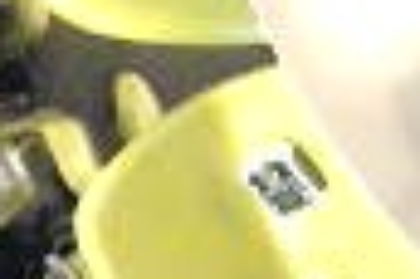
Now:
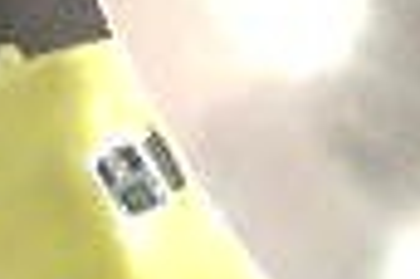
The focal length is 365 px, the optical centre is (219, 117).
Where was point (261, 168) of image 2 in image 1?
out of view
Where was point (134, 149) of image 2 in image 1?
[282, 162]
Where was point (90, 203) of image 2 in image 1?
[248, 209]
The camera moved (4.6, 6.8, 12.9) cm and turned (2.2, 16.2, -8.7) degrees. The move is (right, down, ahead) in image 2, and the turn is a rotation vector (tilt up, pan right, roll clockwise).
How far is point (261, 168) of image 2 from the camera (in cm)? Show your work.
Same point in image 1: out of view, so can't triangulate
Depth by eye ≈ 13.2 cm
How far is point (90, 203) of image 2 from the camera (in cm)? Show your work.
Same point in image 1: (248, 209)
Lens distortion: too large to triangulate
Depth by eye ≈ 67.6 cm
